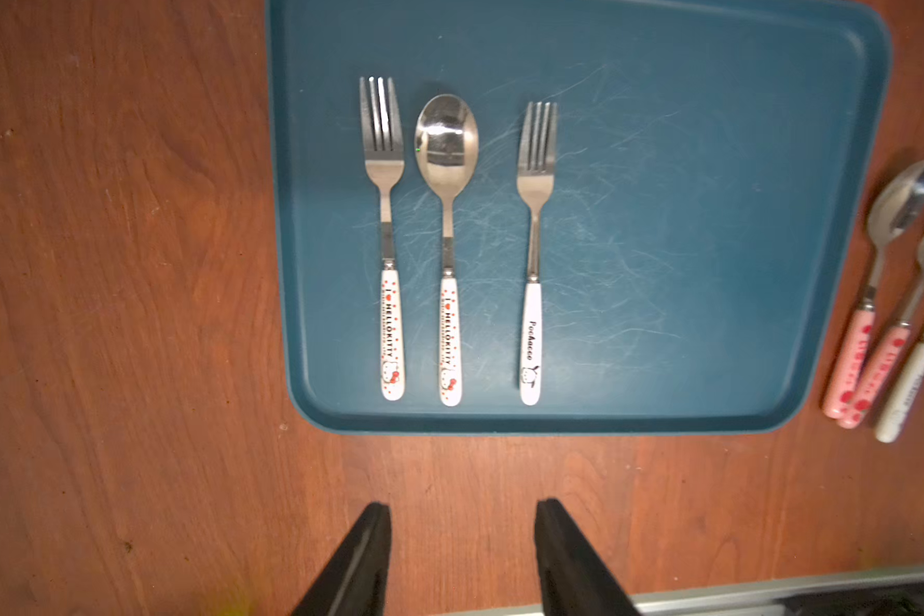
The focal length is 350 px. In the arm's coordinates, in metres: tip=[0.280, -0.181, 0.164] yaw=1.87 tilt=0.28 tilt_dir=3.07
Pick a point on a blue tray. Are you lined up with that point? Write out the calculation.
Blue tray: at (717, 95)
Going straight down, the gripper lands at: (447, 342)
Offset right in the image: about 0.176 m
Offset up in the image: about 0.146 m
Image right, in the arm's axes = (cos(yaw), sin(yaw)) = (cos(1.87), sin(1.87)) = (-0.295, 0.956)
Image up, in the arm's axes = (-sin(yaw), cos(yaw)) = (-0.956, -0.295)
Move = offset right * image right + offset up * image up = 0.176 * (-0.295, 0.956) + 0.146 * (-0.956, -0.295) = (-0.191, 0.125) m
Goal = tip + move = (0.280, -0.181) + (-0.191, 0.125) = (0.089, -0.056) m
Distance to move = sqrt((-0.191)^2 + 0.125^2) = 0.228 m
Lined up (within 0.02 m)? 0.228 >= 0.02, so no
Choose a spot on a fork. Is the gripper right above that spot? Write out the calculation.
Fork: at (378, 98)
Going straight down, the gripper lands at: (447, 342)
Offset right in the image: about -0.038 m
Offset up in the image: about 0.139 m
Image right, in the arm's axes = (cos(yaw), sin(yaw)) = (cos(1.87), sin(1.87)) = (-0.295, 0.956)
Image up, in the arm's axes = (-sin(yaw), cos(yaw)) = (-0.956, -0.295)
Move = offset right * image right + offset up * image up = -0.038 * (-0.295, 0.956) + 0.139 * (-0.956, -0.295) = (-0.122, -0.077) m
Goal = tip + move = (0.280, -0.181) + (-0.122, -0.077) = (0.158, -0.258) m
Distance to move = sqrt((-0.122)^2 + (-0.077)^2) = 0.144 m
Lined up (within 0.02 m)? 0.144 >= 0.02, so no
